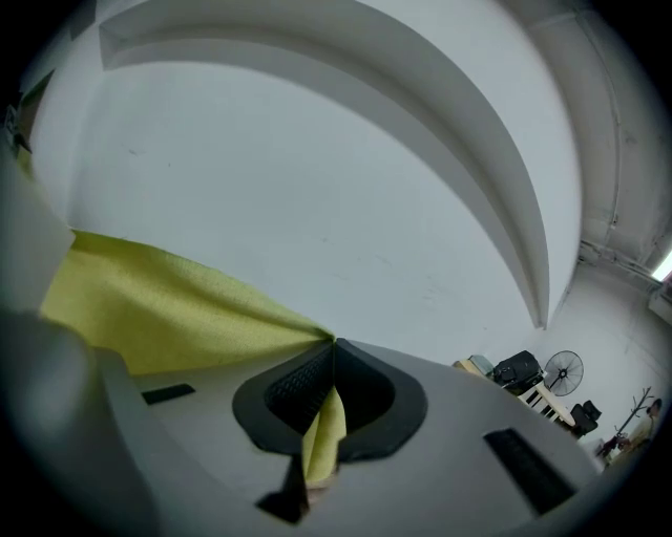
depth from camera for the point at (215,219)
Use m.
Close to 0.294 m.
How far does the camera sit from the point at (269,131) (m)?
Depth: 0.252 m.
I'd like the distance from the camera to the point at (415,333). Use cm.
Around 54.2 cm.
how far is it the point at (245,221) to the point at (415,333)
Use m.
They're about 0.655 m apart.
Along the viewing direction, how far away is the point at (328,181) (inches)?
It's roughly 12.3 in from the lens.
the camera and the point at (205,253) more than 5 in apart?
yes
